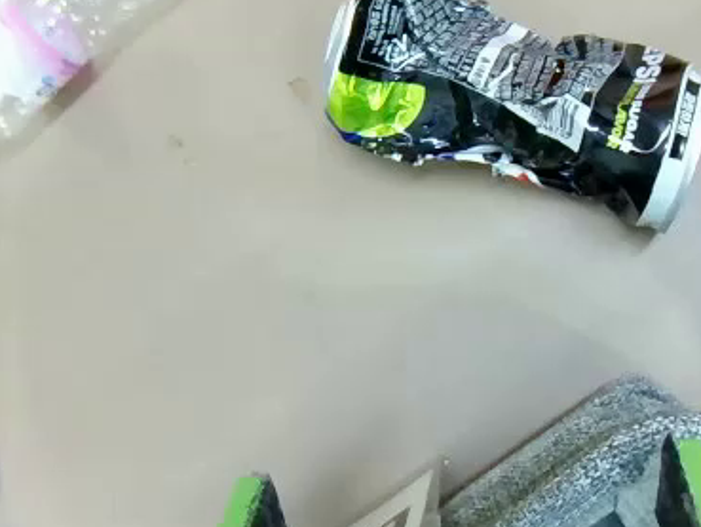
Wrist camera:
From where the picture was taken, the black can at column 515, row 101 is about 0.205 metres away.
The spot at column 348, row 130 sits 0.228 metres from the camera.
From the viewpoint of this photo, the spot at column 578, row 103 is 0.195 metres away.
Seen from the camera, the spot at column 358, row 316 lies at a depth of 0.252 metres.
